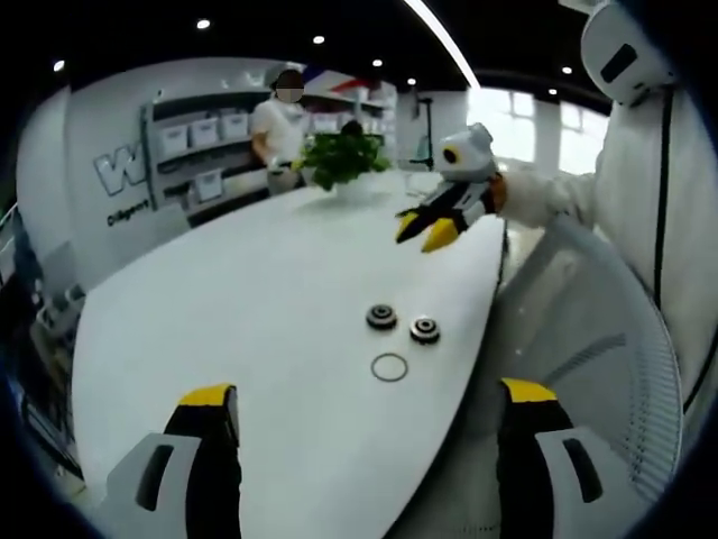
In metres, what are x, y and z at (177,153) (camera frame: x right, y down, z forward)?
(-1.559, -1.022, 1.336)

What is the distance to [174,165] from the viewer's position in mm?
1692

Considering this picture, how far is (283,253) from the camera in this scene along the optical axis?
57.6cm

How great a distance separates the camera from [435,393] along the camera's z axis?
0.784 ft

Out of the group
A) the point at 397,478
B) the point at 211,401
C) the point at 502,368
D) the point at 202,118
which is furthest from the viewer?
the point at 202,118

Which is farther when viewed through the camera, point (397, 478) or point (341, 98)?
point (341, 98)

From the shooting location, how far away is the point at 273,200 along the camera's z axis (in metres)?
1.160

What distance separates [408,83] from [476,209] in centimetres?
578.8

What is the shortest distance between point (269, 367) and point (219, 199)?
226.2cm

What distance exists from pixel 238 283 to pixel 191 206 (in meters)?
1.944

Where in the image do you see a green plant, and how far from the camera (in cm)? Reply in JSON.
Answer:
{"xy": [342, 157], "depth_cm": 80.9}

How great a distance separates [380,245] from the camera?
0.583 metres

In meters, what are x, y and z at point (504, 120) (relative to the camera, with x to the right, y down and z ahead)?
(2.918, -3.239, 3.576)

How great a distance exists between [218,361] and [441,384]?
0.988ft

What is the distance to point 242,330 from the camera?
33.7cm

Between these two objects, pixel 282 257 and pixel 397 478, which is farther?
pixel 282 257

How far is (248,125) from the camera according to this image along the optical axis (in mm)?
1816

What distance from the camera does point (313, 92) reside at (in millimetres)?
2314
